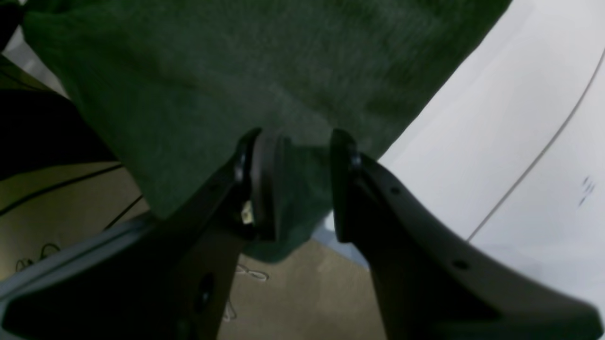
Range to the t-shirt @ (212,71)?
about 151 mm

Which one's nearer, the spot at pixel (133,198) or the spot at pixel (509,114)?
the spot at pixel (509,114)

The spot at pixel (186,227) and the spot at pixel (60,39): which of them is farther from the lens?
the spot at pixel (60,39)

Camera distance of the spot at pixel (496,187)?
about 161 mm

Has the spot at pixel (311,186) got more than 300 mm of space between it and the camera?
no

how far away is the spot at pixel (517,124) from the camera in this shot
about 150 mm

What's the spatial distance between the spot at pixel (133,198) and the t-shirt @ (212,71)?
about 1353 mm

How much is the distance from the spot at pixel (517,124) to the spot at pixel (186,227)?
about 181 mm

